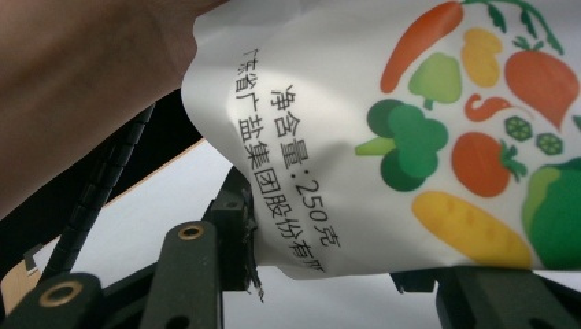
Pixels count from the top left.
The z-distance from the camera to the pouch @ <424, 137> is 2.3 inches.
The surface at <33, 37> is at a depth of 4.3 inches.
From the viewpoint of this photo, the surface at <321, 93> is 2.4 inches away.
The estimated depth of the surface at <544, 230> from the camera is 2.2 inches.
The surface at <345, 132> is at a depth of 2.4 inches.
